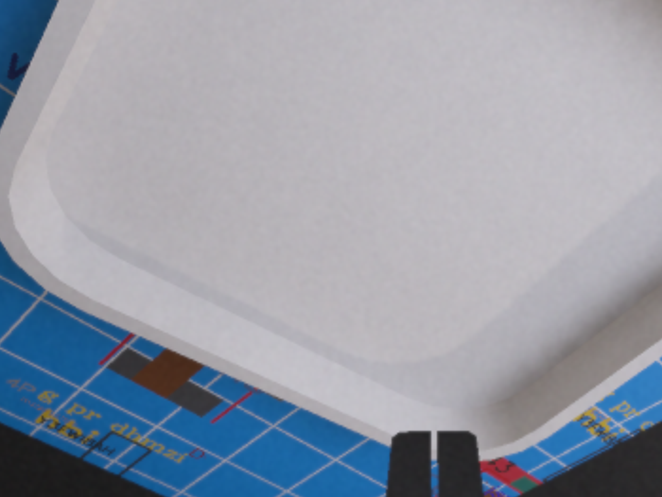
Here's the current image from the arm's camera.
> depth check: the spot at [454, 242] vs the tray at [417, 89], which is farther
The spot at [454, 242].
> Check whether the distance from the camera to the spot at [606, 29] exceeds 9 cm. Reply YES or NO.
YES.
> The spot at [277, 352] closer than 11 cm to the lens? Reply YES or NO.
NO.
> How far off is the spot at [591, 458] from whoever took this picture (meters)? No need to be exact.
0.30 m.
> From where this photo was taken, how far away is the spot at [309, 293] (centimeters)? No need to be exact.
24 cm.
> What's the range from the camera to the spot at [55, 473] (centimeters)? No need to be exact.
34 cm.
